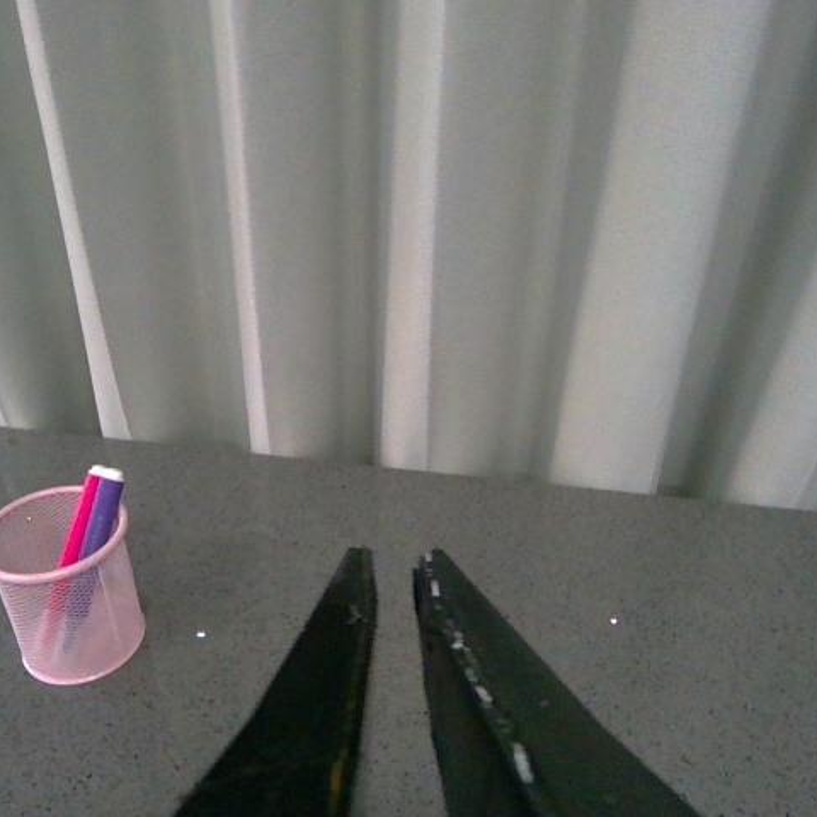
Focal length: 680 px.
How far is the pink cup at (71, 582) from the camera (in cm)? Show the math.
True span ~ 12.4 cm
Endpoints: (32, 494), (111, 669)
Span in the image = sqrt((111 - 32)**2 + (669 - 494)**2) = 192 px
Depth = focal length * true span / span in the image = 680 * 12.4 / 192 = 43.9 cm
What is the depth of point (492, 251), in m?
0.55
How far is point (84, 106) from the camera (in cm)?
53.4
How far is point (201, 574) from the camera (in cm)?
52.5
